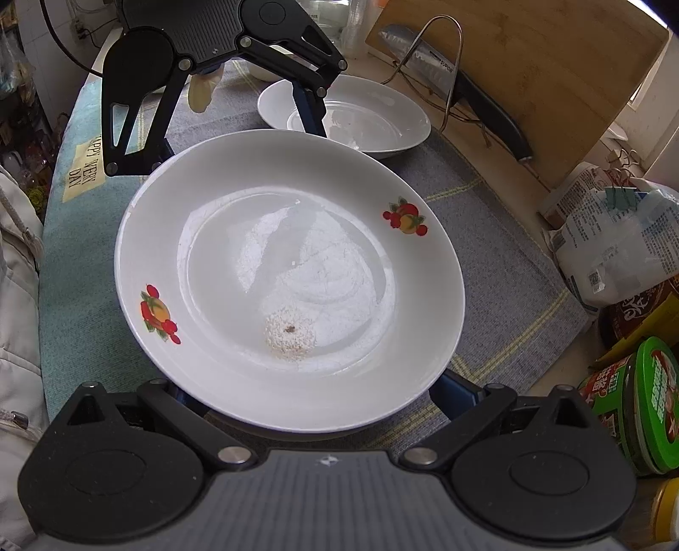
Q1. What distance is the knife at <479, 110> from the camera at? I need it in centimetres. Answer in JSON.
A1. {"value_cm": 25.9}

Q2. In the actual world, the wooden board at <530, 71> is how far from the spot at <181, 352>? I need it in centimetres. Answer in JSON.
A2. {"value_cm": 37.5}

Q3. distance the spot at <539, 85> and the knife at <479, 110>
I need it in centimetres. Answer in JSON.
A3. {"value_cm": 7.6}

